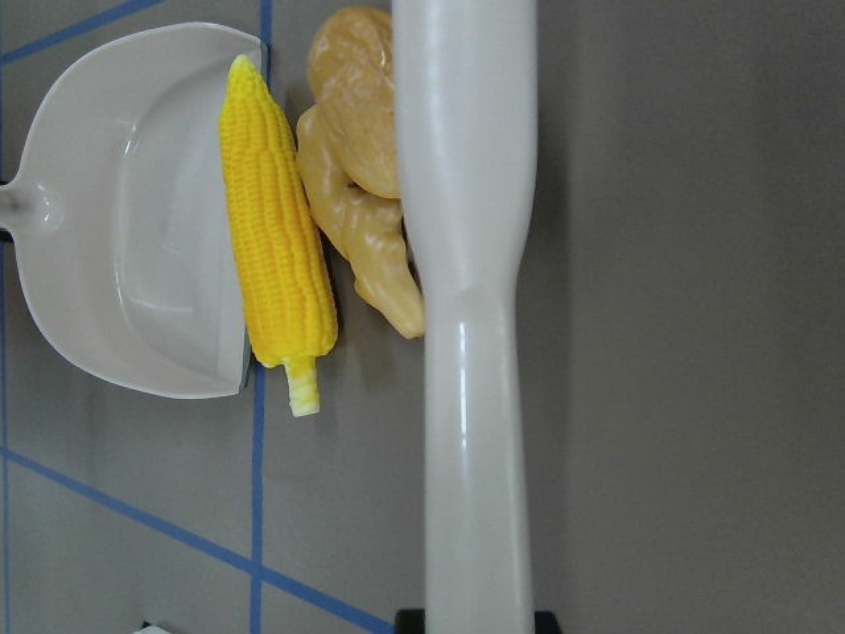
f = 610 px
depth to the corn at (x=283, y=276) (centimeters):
33
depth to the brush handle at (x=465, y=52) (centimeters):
14
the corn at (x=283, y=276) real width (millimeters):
45
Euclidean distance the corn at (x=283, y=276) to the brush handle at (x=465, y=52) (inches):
8
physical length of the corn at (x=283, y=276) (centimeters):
21
